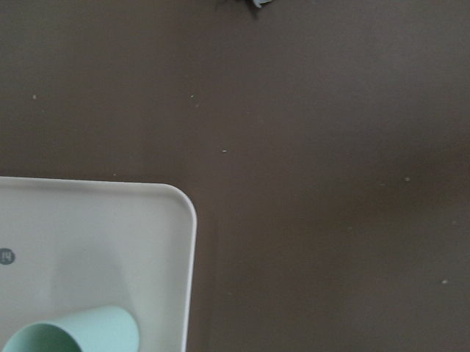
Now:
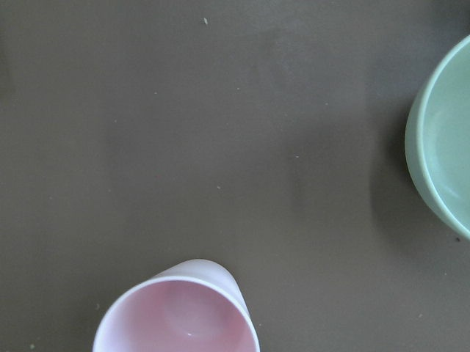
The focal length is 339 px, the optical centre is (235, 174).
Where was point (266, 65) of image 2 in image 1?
out of view
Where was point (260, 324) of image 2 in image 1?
out of view
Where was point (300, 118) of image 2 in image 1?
out of view
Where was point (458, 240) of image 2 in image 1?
out of view
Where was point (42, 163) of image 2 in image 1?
[389, 31]
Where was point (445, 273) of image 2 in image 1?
out of view
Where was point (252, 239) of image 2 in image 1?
out of view
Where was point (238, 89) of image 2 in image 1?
out of view
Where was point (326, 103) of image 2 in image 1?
out of view
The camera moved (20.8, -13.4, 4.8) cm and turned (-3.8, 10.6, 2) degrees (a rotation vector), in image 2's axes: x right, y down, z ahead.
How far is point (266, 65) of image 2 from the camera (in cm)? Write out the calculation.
Match in image 1: out of view, so can't triangulate
Estimated depth ≈ 24.1 cm
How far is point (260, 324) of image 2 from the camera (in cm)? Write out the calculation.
Match in image 1: out of view, so can't triangulate
Estimated depth ≈ 23.6 cm
